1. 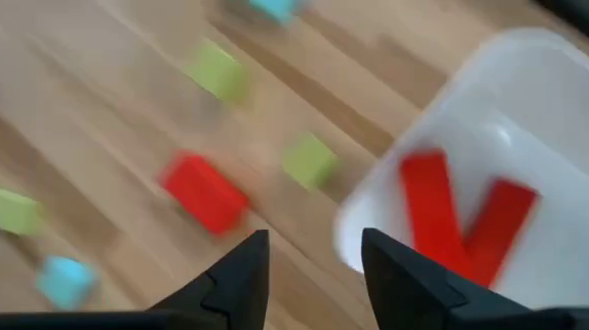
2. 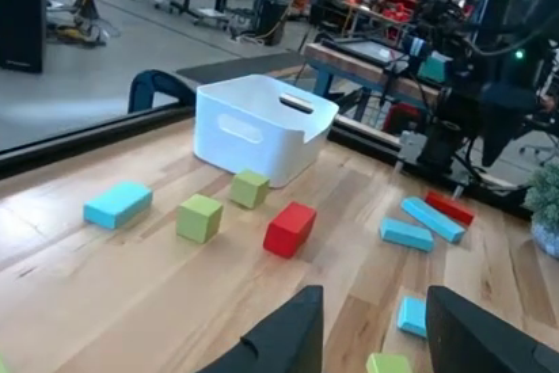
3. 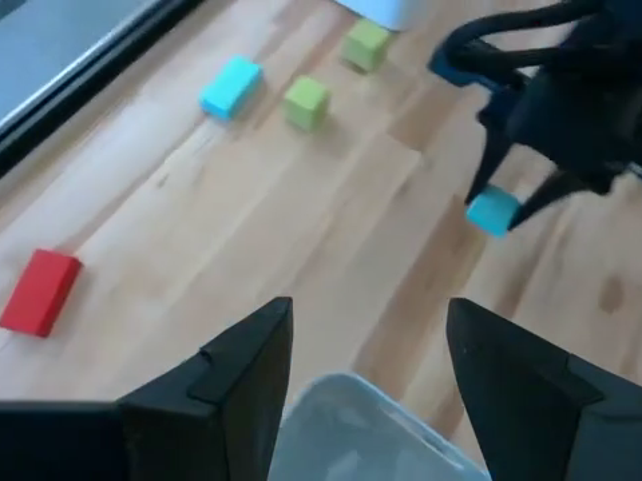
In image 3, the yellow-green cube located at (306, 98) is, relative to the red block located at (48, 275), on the right.
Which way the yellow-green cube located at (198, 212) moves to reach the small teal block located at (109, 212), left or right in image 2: left.
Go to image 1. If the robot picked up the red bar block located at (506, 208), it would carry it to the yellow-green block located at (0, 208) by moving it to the left in the frame.
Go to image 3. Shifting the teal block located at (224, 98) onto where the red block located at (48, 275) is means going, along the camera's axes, 106 millimeters left, 149 millimeters down and 69 millimeters back.
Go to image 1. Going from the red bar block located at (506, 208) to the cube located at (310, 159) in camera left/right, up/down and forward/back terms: 129 millimeters left, 33 millimeters up and 6 millimeters forward.
